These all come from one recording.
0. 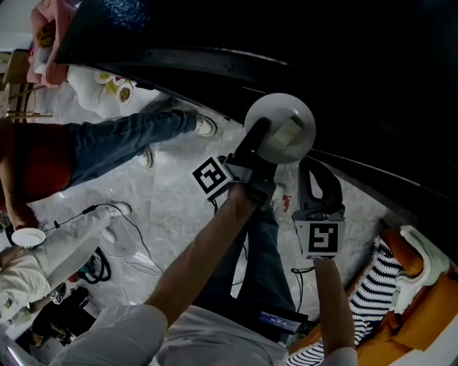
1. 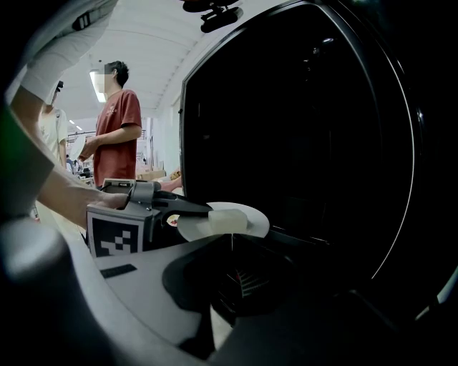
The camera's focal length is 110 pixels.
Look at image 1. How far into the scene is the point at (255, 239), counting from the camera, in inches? 3.4 in
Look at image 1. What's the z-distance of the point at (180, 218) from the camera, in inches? 6.0 in
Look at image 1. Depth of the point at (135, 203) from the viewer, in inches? 3.9 in
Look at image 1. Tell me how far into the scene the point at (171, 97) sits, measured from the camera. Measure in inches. 87.4 in
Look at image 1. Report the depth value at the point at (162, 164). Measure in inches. 114.2 in
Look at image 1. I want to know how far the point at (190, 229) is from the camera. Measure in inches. 5.5 in
